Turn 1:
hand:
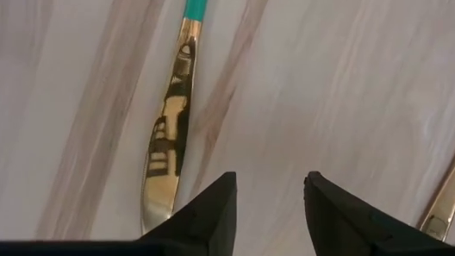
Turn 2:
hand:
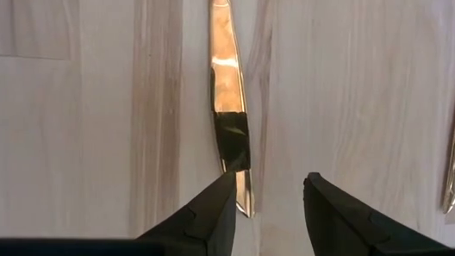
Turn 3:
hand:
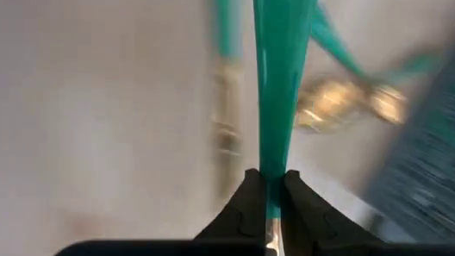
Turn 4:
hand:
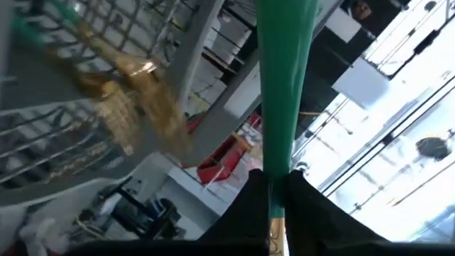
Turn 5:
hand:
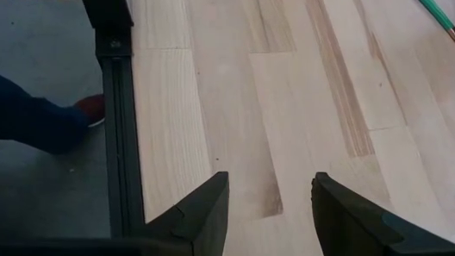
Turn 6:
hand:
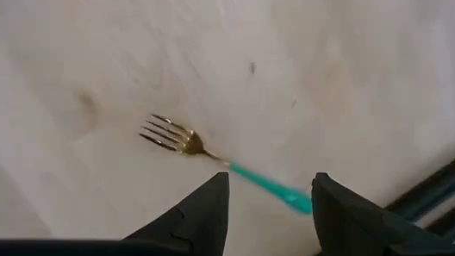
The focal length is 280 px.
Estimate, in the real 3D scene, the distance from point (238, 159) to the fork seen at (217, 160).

0.7 inches.

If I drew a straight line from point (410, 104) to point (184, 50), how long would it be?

9.0 inches.

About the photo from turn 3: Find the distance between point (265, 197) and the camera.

3.2 inches.

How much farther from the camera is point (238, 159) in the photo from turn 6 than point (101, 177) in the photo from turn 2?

3.9 inches.

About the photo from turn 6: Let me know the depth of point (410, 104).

10.7 inches.

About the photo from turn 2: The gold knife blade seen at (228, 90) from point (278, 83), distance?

1.1 inches.

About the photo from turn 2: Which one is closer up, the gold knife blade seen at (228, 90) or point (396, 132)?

The gold knife blade seen at (228, 90).

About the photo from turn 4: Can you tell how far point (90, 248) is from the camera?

1.3 inches.

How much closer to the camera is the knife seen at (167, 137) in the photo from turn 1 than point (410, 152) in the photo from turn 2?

1.1 inches.

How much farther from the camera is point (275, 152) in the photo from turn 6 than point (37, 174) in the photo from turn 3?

4.5 inches.

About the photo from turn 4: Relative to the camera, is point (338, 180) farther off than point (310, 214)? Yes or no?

Yes.

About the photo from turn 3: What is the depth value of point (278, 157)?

3.6 inches.

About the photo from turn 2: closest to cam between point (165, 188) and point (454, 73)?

Point (165, 188).

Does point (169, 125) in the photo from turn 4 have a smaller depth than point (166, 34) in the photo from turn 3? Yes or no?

No.

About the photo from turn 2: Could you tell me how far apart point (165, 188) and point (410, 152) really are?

6.1 inches.

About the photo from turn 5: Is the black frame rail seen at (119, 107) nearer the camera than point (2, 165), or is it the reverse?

The black frame rail seen at (119, 107).

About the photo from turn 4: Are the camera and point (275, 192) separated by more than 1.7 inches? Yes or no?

Yes.

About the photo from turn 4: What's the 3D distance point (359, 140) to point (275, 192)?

127.7 inches.

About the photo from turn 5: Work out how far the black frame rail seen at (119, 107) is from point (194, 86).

2.2 inches.

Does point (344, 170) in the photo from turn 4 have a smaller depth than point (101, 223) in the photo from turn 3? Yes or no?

No.

